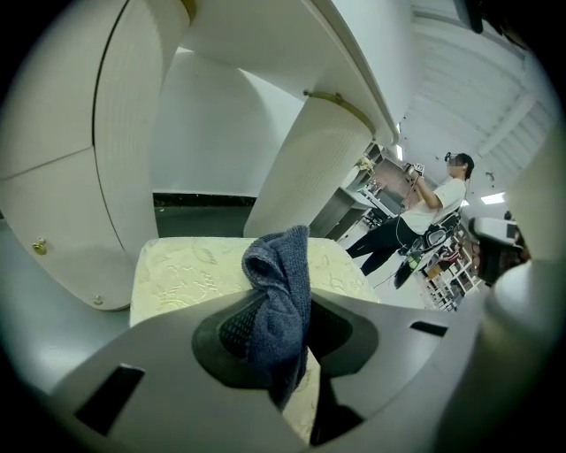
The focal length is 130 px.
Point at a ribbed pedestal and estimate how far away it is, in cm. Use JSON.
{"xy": [309, 172], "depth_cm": 41.5}
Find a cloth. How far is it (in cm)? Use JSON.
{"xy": [279, 286], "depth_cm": 8.3}
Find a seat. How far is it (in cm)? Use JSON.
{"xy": [181, 271], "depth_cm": 10.1}
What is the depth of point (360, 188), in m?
1.57
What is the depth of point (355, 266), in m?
0.24
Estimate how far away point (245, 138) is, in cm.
61.3
